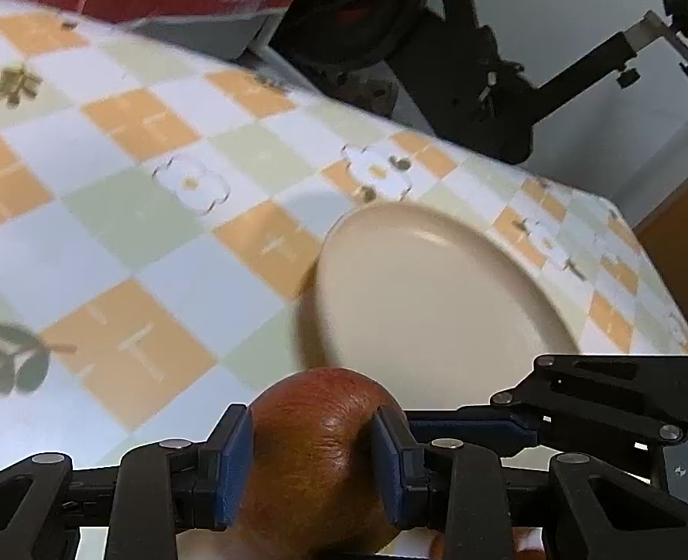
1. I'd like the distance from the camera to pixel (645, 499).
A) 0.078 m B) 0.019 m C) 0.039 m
A
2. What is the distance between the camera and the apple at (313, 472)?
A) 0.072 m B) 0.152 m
B
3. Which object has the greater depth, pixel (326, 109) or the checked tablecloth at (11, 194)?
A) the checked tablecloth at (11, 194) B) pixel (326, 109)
B
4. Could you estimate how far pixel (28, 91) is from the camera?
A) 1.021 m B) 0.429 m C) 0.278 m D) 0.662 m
C
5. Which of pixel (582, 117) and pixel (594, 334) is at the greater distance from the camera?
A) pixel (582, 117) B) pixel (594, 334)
A
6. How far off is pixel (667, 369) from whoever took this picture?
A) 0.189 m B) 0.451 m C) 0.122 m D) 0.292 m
A
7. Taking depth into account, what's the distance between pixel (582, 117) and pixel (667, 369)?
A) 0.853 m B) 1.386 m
B
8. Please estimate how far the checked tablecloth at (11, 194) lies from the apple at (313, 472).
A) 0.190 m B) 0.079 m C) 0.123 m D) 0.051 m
A
